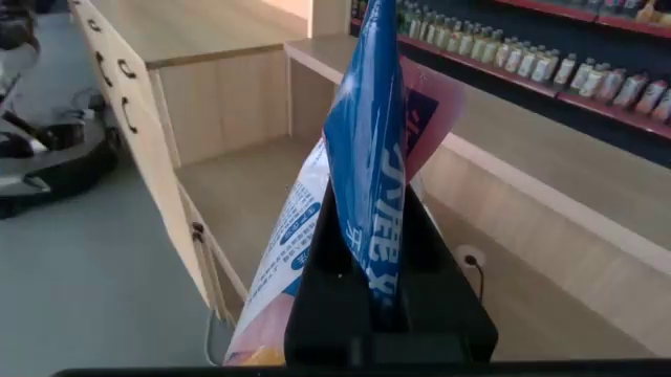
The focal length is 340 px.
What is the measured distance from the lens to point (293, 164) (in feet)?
2.59

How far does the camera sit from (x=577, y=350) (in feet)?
1.69

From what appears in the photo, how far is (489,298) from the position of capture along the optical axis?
57.1 centimetres

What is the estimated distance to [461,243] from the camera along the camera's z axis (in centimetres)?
66.2
